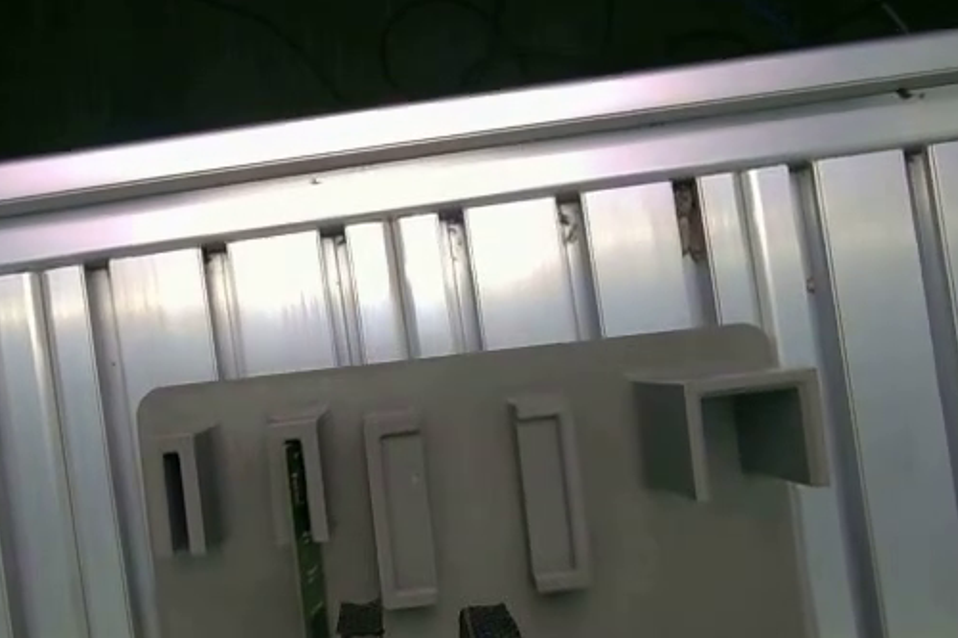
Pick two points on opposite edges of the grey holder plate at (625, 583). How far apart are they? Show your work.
True span ≈ 20.5 cm
Edge pixels: (161, 604), (794, 535)
Span in pixels = √((794 - 161)² + (604 - 535)²) = 637 px
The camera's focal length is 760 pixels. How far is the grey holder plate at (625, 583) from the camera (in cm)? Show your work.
Depth = focal length × true span / span in pixels = 760 × 20.5 / 637 = 24.5 cm
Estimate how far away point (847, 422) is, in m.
0.251
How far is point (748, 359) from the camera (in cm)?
24.4
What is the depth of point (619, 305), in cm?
25.0
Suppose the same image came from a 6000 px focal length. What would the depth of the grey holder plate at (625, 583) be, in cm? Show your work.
Depth = focal length × true span / span in pixels = 6000 × 20.5 / 637 = 193.1 cm
